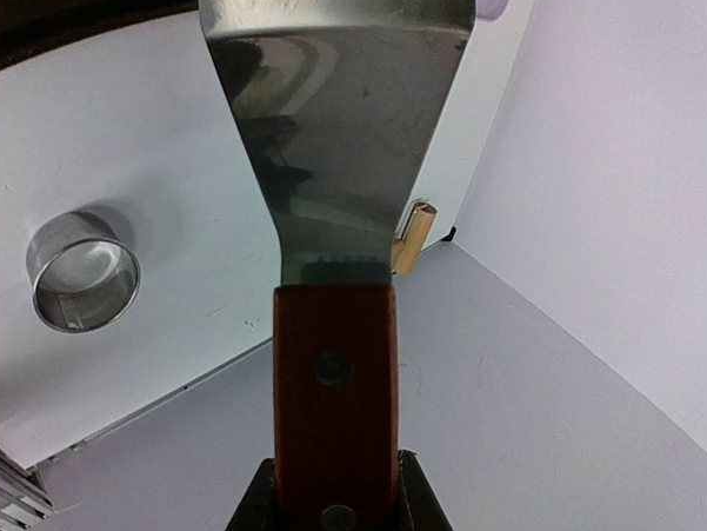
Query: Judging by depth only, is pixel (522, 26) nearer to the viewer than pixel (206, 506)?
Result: no
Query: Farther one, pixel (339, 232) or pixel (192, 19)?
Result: pixel (192, 19)
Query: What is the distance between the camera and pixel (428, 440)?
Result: about 45cm
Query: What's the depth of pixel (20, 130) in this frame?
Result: about 15cm
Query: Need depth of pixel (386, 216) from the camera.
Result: about 7cm
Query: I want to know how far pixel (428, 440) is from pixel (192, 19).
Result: about 47cm
